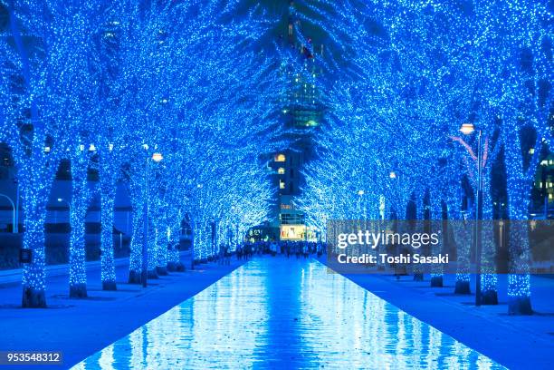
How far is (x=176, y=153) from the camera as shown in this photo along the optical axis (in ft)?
171

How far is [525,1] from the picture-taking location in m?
24.5

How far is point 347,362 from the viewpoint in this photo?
17375mm

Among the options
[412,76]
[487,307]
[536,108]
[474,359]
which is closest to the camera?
[474,359]

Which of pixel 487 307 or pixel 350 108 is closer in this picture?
pixel 487 307

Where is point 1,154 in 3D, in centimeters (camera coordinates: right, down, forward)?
(-2107, -232, 7875)

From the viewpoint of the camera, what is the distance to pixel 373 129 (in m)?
57.0

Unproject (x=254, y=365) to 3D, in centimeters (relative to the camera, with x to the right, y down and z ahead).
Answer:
(-36, 294, 1688)

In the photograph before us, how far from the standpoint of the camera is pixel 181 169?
54.0 meters

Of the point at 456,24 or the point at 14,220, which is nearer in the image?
the point at 456,24

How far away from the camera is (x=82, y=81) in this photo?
103ft

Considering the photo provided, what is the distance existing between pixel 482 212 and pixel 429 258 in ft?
103

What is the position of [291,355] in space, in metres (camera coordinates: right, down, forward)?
(0.27, 3.04, 18.47)

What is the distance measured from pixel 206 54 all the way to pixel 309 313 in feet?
64.7

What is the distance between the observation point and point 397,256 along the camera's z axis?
61.8 meters

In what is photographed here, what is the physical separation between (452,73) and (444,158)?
20.3 ft

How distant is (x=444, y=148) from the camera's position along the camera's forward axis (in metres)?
39.3

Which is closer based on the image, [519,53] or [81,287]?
[519,53]

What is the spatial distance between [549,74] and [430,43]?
9131 millimetres

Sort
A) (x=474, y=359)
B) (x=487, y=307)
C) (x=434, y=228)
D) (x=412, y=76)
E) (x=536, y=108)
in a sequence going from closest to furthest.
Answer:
(x=474, y=359), (x=536, y=108), (x=487, y=307), (x=412, y=76), (x=434, y=228)

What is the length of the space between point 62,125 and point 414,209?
38398 millimetres

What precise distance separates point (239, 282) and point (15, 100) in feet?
44.9

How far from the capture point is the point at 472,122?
40.0 metres
